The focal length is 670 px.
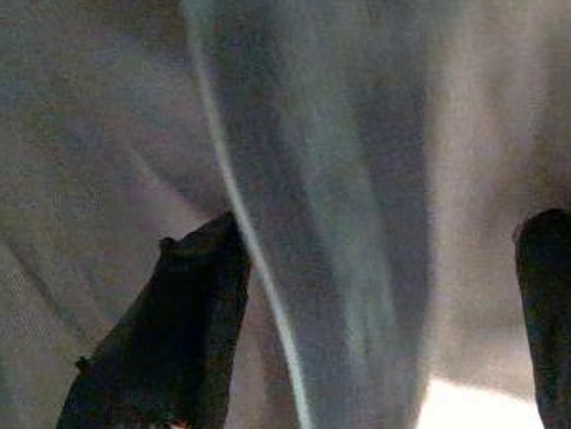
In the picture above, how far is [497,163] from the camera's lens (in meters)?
0.094

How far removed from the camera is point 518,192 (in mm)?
99

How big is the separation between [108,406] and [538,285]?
55 mm

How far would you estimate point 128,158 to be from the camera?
101mm

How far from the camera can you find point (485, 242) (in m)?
0.102

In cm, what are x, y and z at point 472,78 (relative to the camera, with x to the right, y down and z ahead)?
(2.4, -1.7, 8.3)

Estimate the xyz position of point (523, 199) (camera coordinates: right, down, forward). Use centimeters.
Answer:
(3.6, -0.2, 10.0)

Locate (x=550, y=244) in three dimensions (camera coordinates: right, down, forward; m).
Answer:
(0.036, 0.004, 0.090)

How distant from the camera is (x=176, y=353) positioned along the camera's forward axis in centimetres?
7.4

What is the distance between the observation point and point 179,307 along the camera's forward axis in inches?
3.12

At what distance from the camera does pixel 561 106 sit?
8.7 centimetres

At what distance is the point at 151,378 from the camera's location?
71mm

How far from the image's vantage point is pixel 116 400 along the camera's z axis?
69 millimetres
